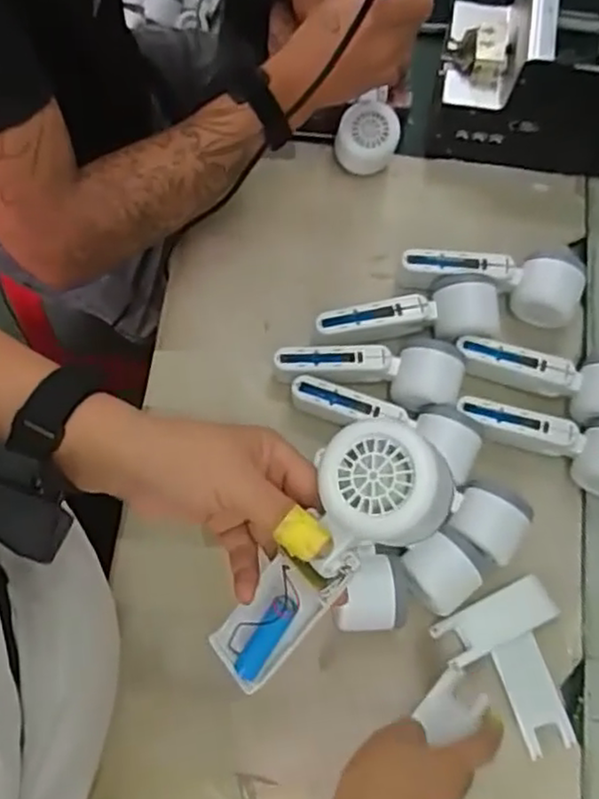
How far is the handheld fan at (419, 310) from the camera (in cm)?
64.9
